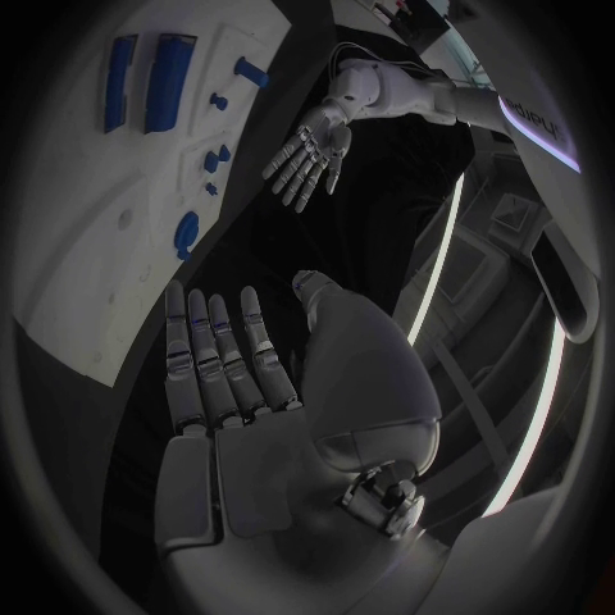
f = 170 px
**Measure the straight-line distance from the spot at pixel (204, 217) to the spot at pixel (213, 191). [metres] Round it. Reply in plain English.**
The distance of the spot at pixel (204, 217) from the spot at pixel (213, 191) is about 0.06 metres.

**Relative to the camera, is the spot at pixel (383, 137) nearer than the spot at pixel (415, 212)?**
yes

**hey which is further back, the spot at pixel (182, 186) or the spot at pixel (226, 228)
Reply in plain English.**
Looking at the spot at pixel (182, 186) and the spot at pixel (226, 228), the one further back is the spot at pixel (226, 228).

**From where this photo was taken, how far away is the spot at pixel (204, 217)? [metres] Round it. Reply in plain English.**
From where the picture was taken, the spot at pixel (204, 217) is about 0.28 metres away.

**The spot at pixel (213, 191) and the spot at pixel (246, 171): how much farther off is the second one? [metres] Round it. Reply in plain English.**
Relative to the spot at pixel (213, 191), the spot at pixel (246, 171) is further back by 0.14 metres.

**Tell me how far it is between the spot at pixel (383, 137) and the spot at pixel (246, 171). [metres] Round it. Reply in plain English.**
The Euclidean distance from the spot at pixel (383, 137) to the spot at pixel (246, 171) measures 1.00 metres.

